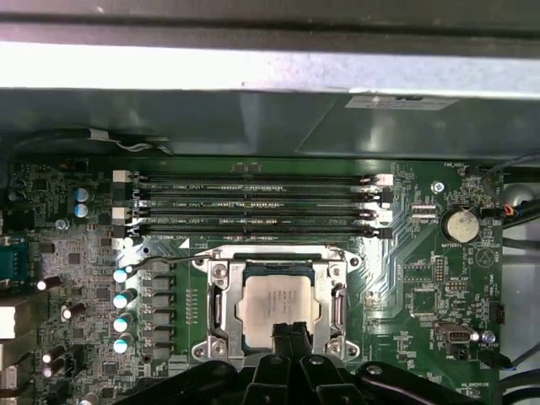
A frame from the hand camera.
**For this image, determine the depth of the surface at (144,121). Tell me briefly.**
I'd estimate 14.0 centimeters.

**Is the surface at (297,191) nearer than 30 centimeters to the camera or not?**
yes

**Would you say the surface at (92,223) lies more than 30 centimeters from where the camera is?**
no

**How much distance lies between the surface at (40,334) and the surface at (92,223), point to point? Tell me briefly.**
About 7.5 centimeters.

